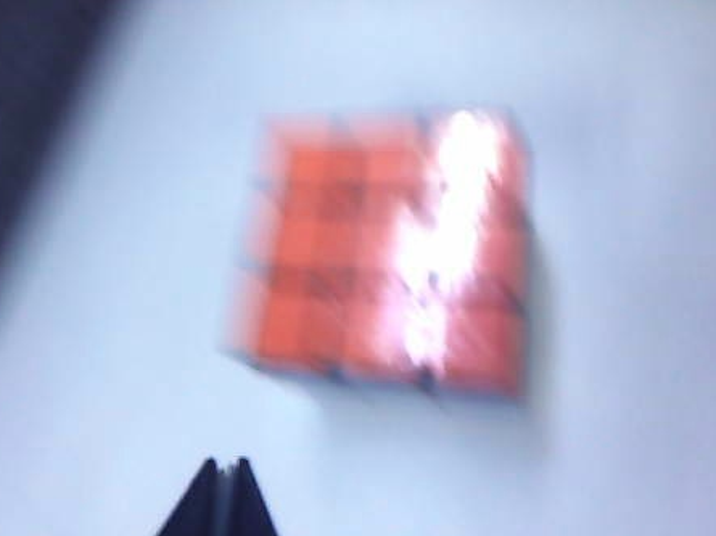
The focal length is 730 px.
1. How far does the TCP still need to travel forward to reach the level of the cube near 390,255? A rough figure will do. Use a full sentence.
The approach depth from the fingertips to the cube near 390,255 is about 6 cm.
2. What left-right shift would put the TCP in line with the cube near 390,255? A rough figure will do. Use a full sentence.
The TCP must translate sideways to align with the cube near 390,255, by 3 cm to the right.
